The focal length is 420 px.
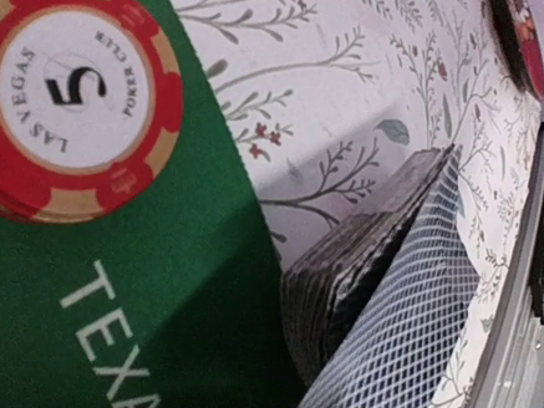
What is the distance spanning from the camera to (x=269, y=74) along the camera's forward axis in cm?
11.2

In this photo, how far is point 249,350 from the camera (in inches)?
3.83

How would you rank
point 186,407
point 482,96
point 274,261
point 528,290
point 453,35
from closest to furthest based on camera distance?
point 186,407 < point 274,261 < point 453,35 < point 482,96 < point 528,290

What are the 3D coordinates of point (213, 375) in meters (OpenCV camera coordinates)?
(-0.014, 0.038, 0.089)

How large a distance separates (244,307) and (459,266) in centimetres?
8.3

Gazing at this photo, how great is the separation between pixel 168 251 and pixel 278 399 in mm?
50

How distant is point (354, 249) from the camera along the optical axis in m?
0.093

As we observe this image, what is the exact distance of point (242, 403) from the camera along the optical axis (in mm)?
94

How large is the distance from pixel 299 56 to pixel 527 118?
34.8 centimetres

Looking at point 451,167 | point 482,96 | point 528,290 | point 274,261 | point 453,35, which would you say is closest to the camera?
point 274,261

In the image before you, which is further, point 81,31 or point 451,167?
point 451,167

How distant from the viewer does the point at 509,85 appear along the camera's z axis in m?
0.321

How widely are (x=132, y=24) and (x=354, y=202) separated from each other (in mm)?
92

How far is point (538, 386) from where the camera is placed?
362 millimetres

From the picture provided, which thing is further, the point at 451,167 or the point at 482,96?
the point at 482,96

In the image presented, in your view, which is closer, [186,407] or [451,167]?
[186,407]

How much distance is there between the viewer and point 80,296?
7.0 cm

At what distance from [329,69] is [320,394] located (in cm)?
9.8

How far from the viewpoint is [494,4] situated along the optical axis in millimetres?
310

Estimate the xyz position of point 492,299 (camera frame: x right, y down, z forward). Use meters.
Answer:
(0.139, 0.060, 0.240)

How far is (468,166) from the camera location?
0.219 metres

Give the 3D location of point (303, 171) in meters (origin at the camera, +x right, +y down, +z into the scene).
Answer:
(0.009, -0.009, 0.119)
